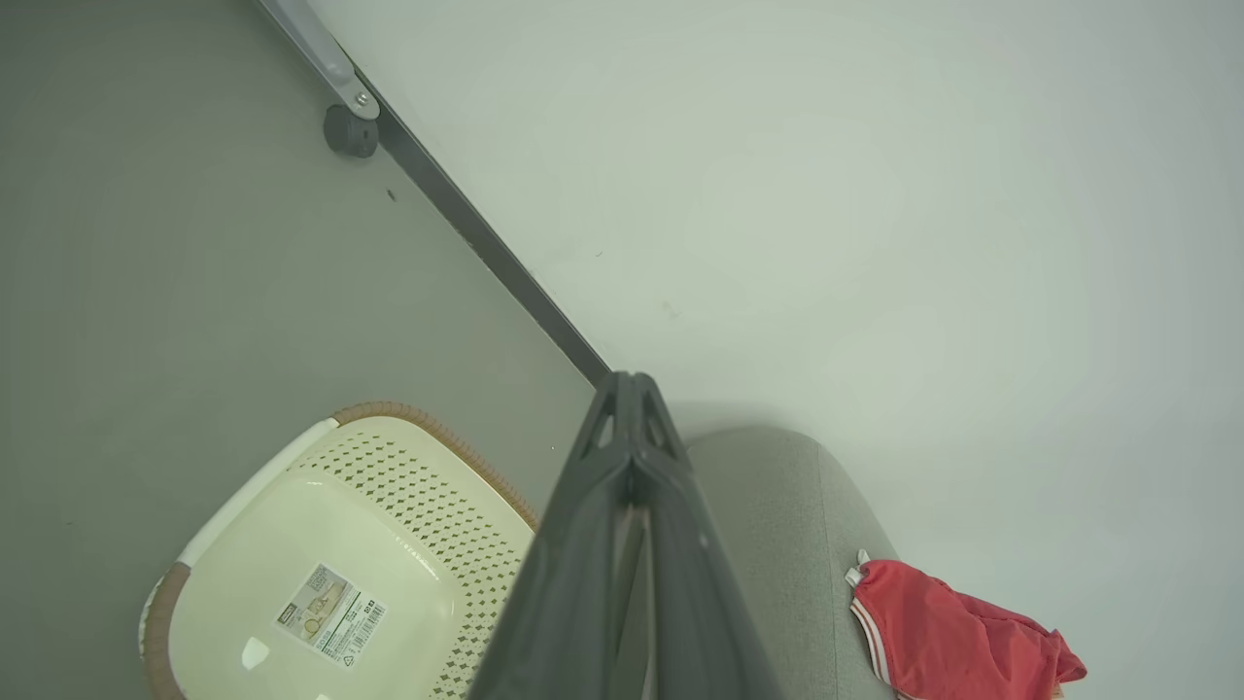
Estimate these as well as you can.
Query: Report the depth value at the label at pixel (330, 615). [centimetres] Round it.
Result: It's roughly 43 centimetres from the lens.
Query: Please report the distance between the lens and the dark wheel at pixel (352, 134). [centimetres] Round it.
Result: Looks like 56 centimetres.
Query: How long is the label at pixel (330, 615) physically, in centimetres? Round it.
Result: About 8 centimetres.
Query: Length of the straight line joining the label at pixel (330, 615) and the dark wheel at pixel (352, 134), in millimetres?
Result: Estimated: 537 millimetres.
